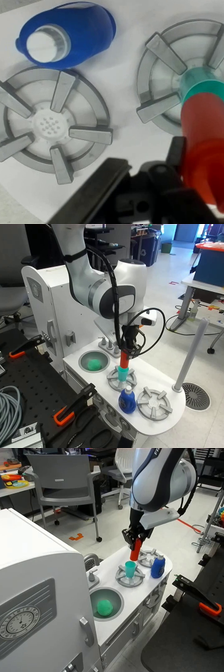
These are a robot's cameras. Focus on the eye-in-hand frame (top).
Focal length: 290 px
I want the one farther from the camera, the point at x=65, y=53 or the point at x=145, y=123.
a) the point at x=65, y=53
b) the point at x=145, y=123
b
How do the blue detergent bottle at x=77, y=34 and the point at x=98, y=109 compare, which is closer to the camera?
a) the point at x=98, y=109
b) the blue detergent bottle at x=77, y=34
b
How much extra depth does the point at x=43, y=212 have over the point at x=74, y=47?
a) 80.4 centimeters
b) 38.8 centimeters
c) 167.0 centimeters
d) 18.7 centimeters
d
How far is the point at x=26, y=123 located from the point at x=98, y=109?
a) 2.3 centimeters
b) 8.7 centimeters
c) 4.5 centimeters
b
